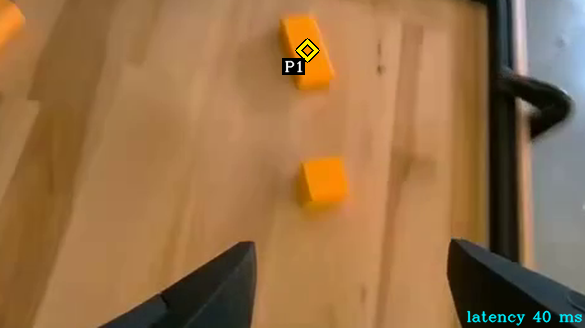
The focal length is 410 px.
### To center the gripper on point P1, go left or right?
left

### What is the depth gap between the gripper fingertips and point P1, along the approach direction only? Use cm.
25.9 centimeters

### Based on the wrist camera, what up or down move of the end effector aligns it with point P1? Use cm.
4.3 centimeters up

